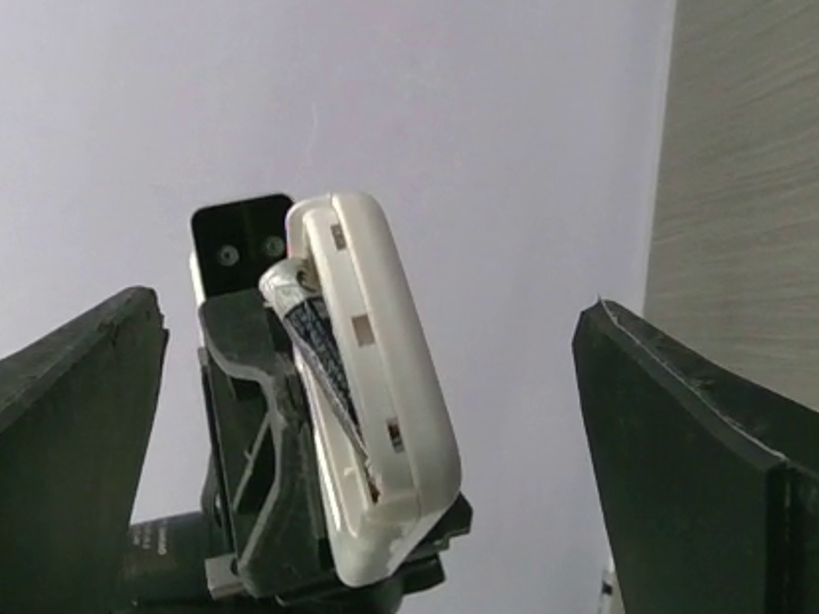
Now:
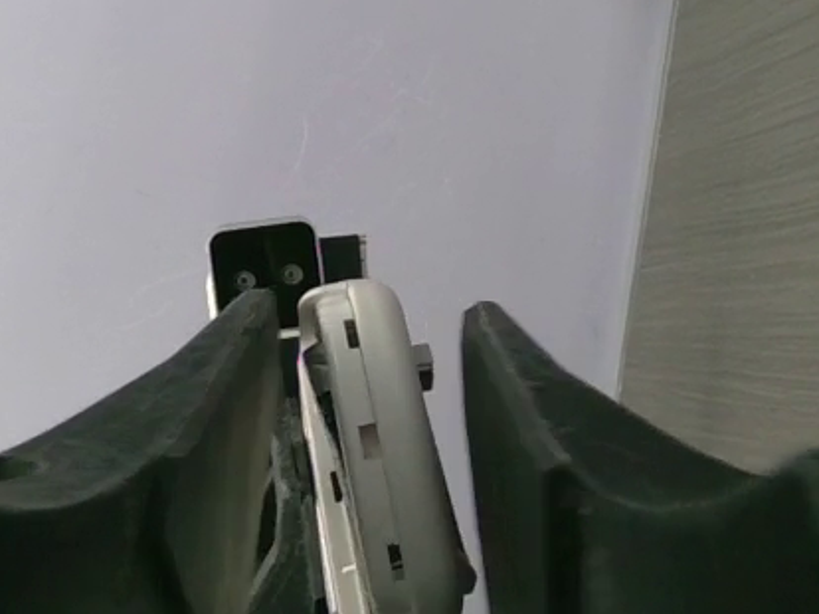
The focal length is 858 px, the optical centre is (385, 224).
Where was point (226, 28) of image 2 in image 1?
[233, 23]
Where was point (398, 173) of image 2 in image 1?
[409, 157]
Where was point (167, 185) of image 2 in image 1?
[181, 179]
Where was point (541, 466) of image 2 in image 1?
on the gripper
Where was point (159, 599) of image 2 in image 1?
on the gripper
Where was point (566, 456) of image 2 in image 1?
on the gripper
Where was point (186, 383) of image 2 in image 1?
on the gripper
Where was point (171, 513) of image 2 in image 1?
on the gripper
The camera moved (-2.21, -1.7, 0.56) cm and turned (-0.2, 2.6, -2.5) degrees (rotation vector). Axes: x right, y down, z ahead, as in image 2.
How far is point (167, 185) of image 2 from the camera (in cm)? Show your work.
Same point in image 1: (181, 179)
Lens distortion: small
Without the rotation = (181, 179) rotated by (0.2, -2.6, 2.5) degrees = (142, 166)
Shift in x = 142 - 167 = -25 px
Pixels from centre = 142 - 385 = -243 px
Depth = (focal length * move right - pixels from centre * move ahead) / shift = (858 * (-2.21) - (-243) * 0.56) / (-25) = (-1896.18 - (-136.08)) / (-25) = -1760.1 / (-25) = 70.4 cm
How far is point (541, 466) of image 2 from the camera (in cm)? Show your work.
Same point in image 1: it moves with the camera, so can't triangulate
Depth: about 7.8 cm
